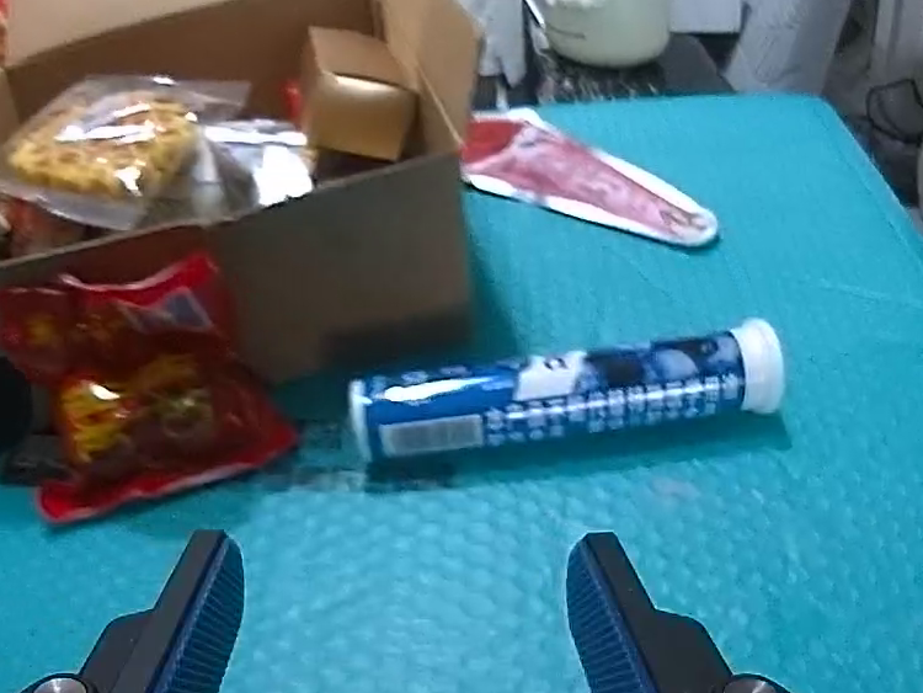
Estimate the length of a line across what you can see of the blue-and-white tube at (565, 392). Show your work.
Actual span ≈ 2.8 cm
Opposite edges: (559, 352), (572, 437)
Span in pixels = √((572 − 559)² + (437 − 352)²) = 86 px
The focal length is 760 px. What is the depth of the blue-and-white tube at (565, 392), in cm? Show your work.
Depth = focal length × actual span / span in pixels = 760 × 2.8 / 86 = 24.7 cm
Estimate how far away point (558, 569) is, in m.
0.218
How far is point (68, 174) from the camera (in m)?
0.294
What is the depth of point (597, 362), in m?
0.240
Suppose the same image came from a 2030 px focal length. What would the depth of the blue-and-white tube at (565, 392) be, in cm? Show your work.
Depth = focal length × actual span / span in pixels = 2030 × 2.8 / 86 = 66.1 cm
